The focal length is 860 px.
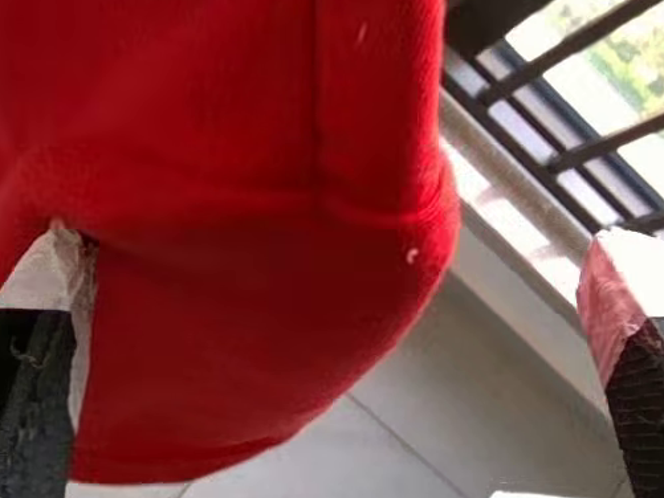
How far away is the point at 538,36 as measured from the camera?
1005mm

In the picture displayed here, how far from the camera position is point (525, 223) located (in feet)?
3.691

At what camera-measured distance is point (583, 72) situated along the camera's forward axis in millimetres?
1021

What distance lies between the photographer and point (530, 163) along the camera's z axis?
1.114 meters

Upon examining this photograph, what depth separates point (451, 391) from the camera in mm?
1287

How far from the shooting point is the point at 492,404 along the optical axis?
51.43 inches

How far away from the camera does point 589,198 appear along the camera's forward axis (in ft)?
3.608

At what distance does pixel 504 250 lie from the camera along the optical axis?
1.135 metres

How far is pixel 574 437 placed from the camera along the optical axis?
1.348 metres
